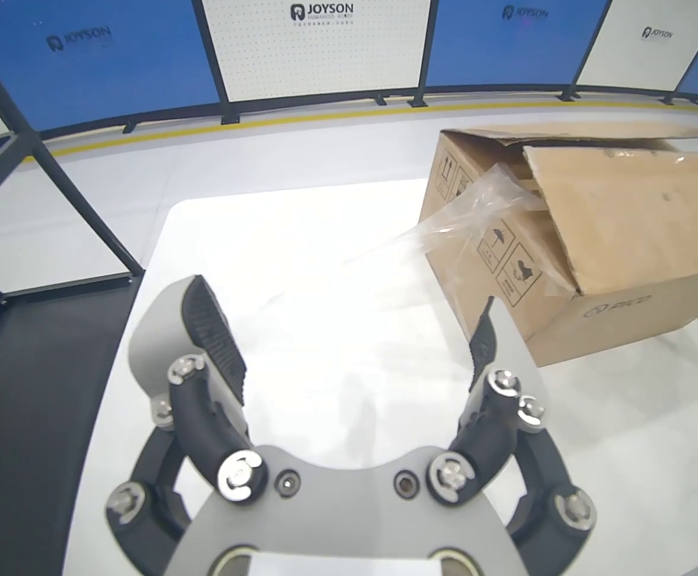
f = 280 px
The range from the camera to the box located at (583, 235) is 19.2 centimeters.
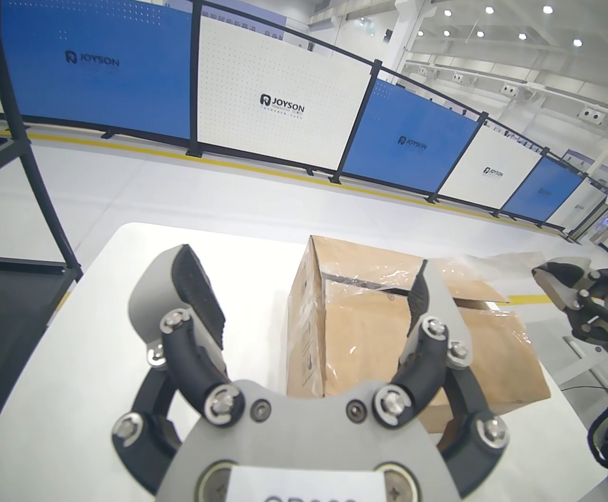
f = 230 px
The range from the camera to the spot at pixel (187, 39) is 158.5 centimeters.
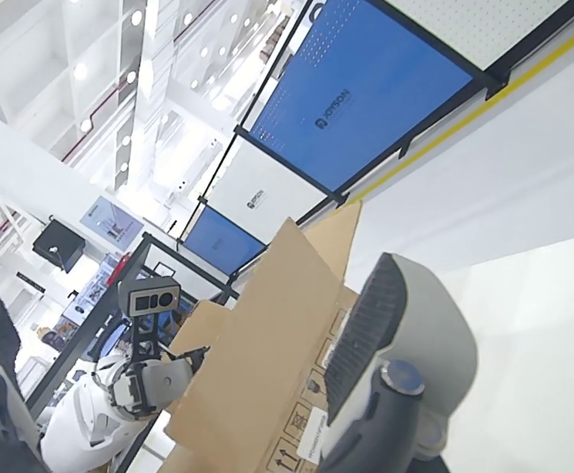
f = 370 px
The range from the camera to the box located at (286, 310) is 39.7 centimeters.
